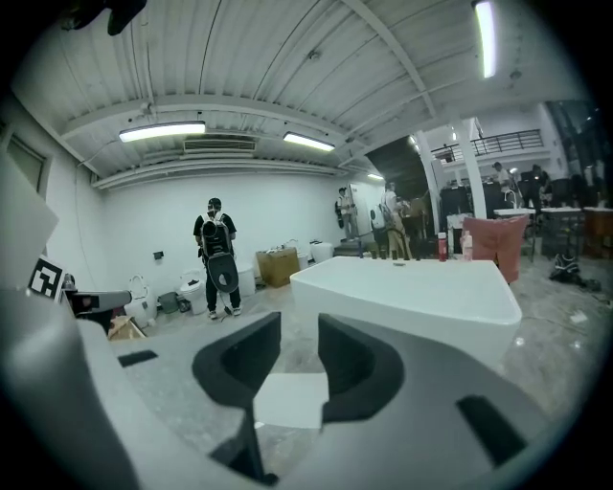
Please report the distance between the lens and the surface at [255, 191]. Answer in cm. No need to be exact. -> 303
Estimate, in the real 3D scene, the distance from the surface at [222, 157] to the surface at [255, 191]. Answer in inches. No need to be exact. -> 39
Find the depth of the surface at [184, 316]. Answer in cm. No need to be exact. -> 176
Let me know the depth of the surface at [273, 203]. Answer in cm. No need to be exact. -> 328
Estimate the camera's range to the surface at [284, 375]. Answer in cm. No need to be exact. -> 79
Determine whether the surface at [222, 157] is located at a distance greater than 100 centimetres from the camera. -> Yes.
